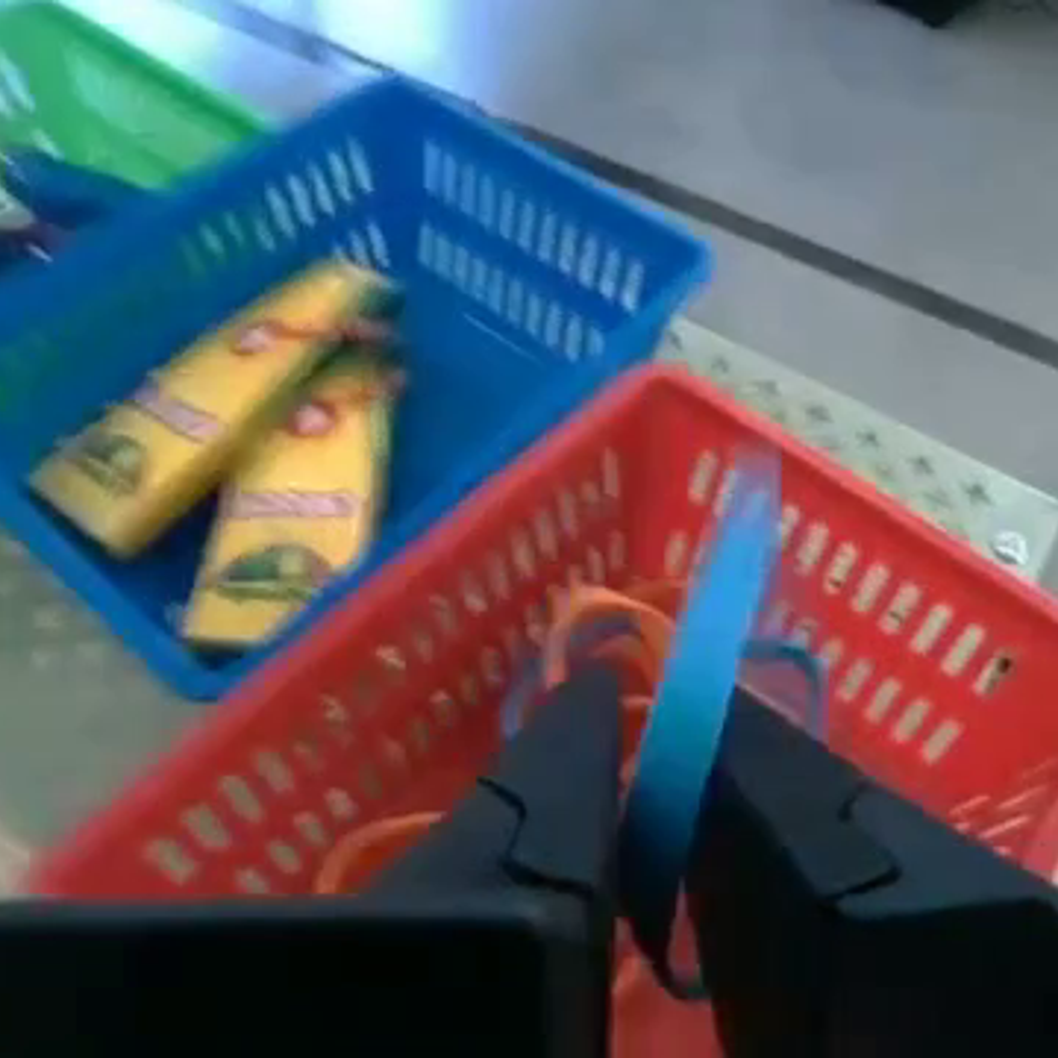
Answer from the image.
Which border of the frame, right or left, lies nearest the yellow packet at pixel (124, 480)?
left
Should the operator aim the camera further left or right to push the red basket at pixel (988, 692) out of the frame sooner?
left
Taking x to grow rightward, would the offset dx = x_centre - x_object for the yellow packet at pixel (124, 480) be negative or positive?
positive
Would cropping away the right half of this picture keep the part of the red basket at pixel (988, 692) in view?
no
